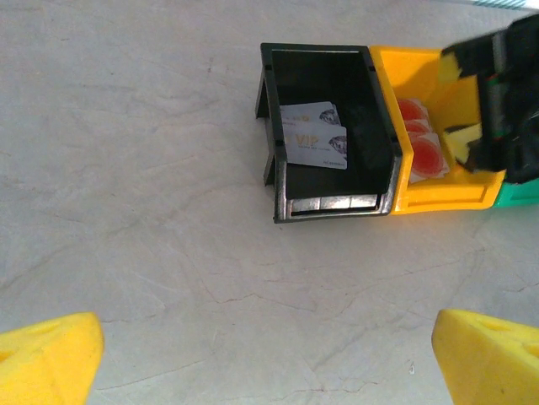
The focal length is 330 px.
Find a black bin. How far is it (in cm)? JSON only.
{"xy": [300, 73], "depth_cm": 37.0}
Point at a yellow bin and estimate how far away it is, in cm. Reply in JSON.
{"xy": [407, 71], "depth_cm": 39.1}
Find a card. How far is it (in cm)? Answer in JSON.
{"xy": [313, 143], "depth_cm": 38.5}
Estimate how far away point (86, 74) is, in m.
0.40
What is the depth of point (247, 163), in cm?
37.4
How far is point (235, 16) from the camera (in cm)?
46.9
